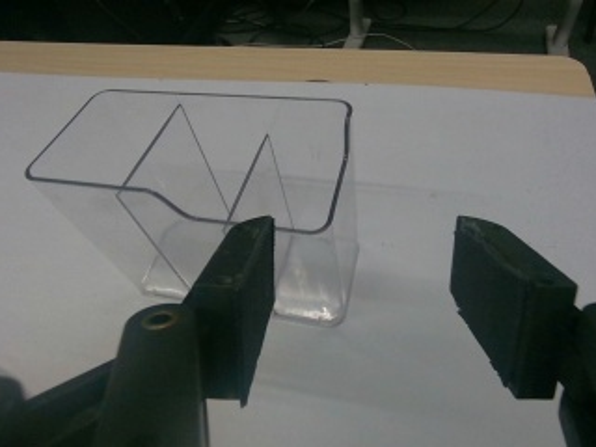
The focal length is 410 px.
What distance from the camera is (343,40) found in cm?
163.7

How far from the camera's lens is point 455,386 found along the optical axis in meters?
0.20

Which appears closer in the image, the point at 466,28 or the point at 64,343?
the point at 64,343

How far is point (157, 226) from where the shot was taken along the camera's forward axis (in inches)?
7.04

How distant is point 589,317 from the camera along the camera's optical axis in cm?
6.3

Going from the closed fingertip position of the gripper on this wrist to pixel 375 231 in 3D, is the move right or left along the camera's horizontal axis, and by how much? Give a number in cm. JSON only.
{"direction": "right", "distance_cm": 3.4}

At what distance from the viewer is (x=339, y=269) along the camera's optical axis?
0.613ft

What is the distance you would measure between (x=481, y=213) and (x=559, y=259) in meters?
0.05

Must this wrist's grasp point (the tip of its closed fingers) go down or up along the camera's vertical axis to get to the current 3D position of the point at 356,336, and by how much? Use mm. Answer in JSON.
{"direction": "down", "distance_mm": 56}

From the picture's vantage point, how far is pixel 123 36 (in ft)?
5.02

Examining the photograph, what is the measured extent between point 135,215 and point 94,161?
0.05 m

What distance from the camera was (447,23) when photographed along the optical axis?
1630 mm

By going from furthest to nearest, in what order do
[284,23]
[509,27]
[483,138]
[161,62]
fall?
[284,23], [509,27], [161,62], [483,138]

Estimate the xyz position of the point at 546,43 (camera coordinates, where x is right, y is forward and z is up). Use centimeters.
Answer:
(90.1, 139.5, 65.2)

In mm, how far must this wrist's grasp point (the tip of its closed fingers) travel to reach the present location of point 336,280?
82

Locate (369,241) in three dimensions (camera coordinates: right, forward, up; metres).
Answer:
(0.047, 0.259, -0.011)

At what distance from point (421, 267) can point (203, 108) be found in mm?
152

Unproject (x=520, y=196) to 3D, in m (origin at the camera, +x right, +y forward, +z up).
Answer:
(0.149, 0.260, 0.018)

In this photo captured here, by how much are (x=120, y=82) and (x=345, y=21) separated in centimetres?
157.8

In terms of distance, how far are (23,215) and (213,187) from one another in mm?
182

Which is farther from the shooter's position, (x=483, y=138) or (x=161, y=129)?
(x=483, y=138)

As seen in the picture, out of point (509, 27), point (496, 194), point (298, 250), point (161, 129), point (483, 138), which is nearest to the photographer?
point (298, 250)

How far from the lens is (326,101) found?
174 millimetres

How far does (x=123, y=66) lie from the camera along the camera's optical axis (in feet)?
1.62

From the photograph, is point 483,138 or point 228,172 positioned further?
point 483,138

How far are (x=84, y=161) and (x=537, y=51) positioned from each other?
1.68 m

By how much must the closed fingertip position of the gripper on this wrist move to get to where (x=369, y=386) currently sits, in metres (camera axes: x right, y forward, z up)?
(0.020, 0.094, -0.077)
